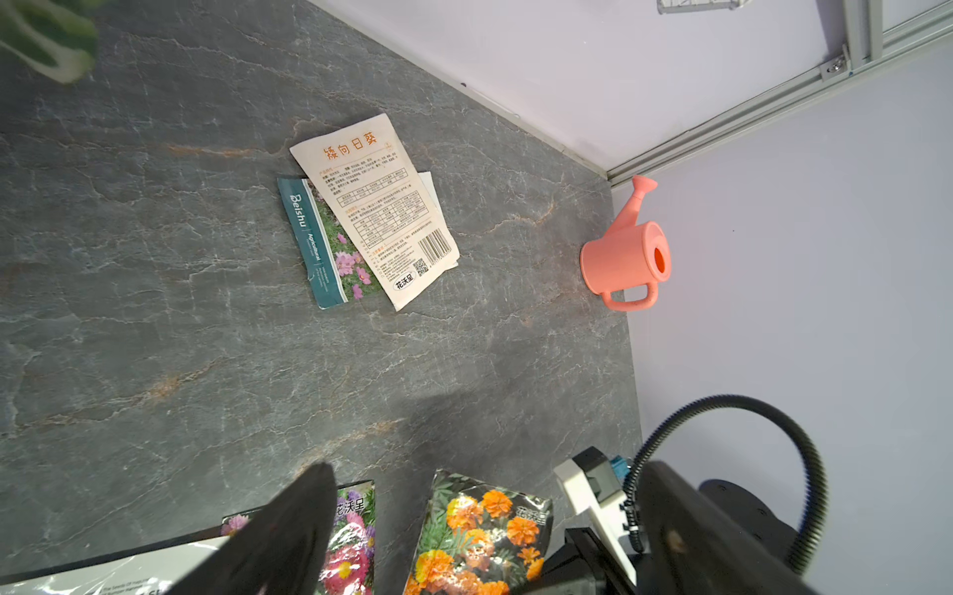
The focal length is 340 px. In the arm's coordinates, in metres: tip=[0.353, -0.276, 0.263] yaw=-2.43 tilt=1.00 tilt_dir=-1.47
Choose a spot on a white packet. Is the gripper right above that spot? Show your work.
White packet: pixel (355, 164)
Where the gripper would land: (279, 429)
Error right in the image ≈ 0.027 m
Error up in the image ≈ 0.237 m
Image right, in the arm's axes = (cos(yaw), sin(yaw)) = (cos(-2.43), sin(-2.43)) = (-0.757, -0.653)
Image up, in the arm's axes = (-sin(yaw), cos(yaw)) = (0.653, -0.757)
Move = error right · image right + error up · image up = 0.027 · (-0.757, -0.653) + 0.237 · (0.653, -0.757) = (0.134, -0.197) m
Goal = tip + move = (0.353, -0.276) + (0.134, -0.197) = (0.487, -0.473) m
Distance to move = √(0.134² + (-0.197)²) = 0.238 m
Lined up (within 0.02 m)? 0.238 ≥ 0.02, so no
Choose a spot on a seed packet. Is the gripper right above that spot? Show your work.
Seed packet: pixel (488, 527)
Where the gripper would land: (279, 429)
Error right in the image ≈ 0.139 m
Error up in the image ≈ -0.071 m
Image right, in the arm's axes = (cos(yaw), sin(yaw)) = (cos(-2.43), sin(-2.43)) = (-0.757, -0.653)
Image up, in the arm's axes = (-sin(yaw), cos(yaw)) = (0.653, -0.757)
Move = error right · image right + error up · image up = 0.139 · (-0.757, -0.653) + (-0.071) · (0.653, -0.757) = (-0.152, -0.037) m
Goal = tip + move = (0.353, -0.276) + (-0.152, -0.037) = (0.201, -0.313) m
Distance to move = √((-0.152)² + (-0.037)²) = 0.156 m
Lined up (within 0.02 m)? 0.156 ≥ 0.02, so no
